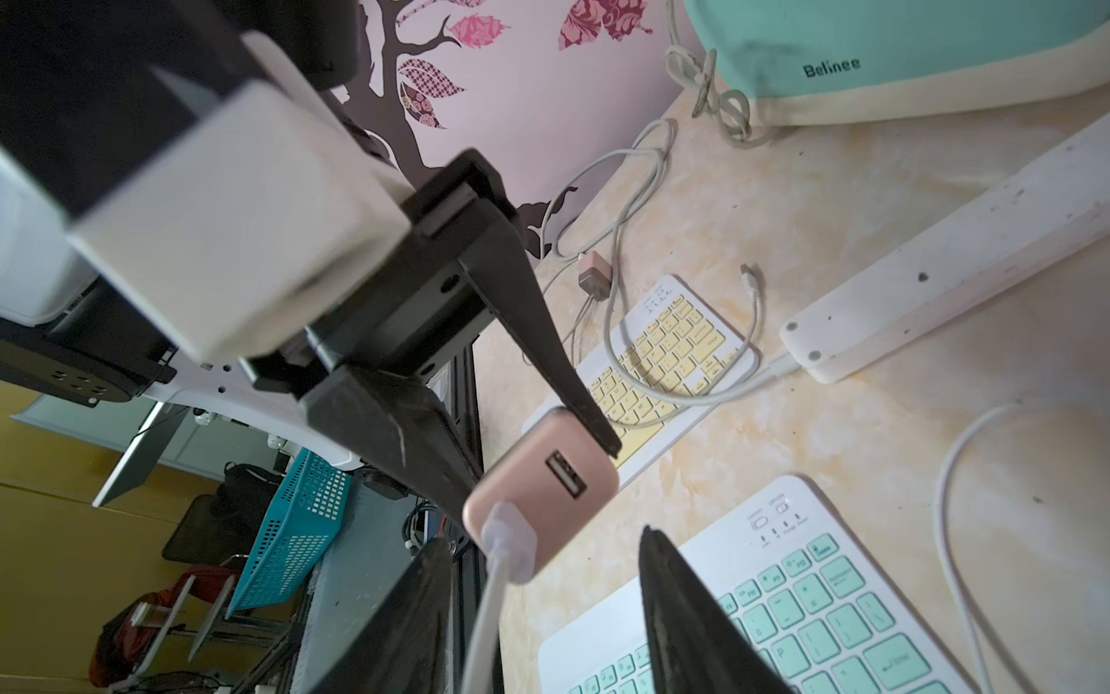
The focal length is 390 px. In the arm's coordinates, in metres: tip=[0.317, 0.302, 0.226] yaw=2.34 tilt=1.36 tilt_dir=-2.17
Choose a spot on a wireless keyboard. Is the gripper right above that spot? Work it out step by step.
Wireless keyboard: at (807, 598)
Where the gripper would land: (543, 555)
Offset right in the image ≈ 0.004 m
Offset up in the image ≈ 0.030 m, after correcting for the viewing angle (in raw pixels, the point is below the landing spot)
Image right, in the arm's axes = (cos(yaw), sin(yaw)) = (cos(2.34), sin(2.34)) = (-0.696, 0.718)
Image up, in the arm's axes = (-sin(yaw), cos(yaw)) = (-0.718, -0.696)
Move = offset right × image right + offset up × image up = 0.004 × (-0.696, 0.718) + 0.030 × (-0.718, -0.696) = (-0.024, -0.018) m
Goal = tip + move = (0.317, 0.302) + (-0.024, -0.018) = (0.293, 0.284) m
Distance to move = √((-0.024)² + (-0.018)²) = 0.030 m
Lined up (within 0.02 m)? 0.030 ≥ 0.02, so no
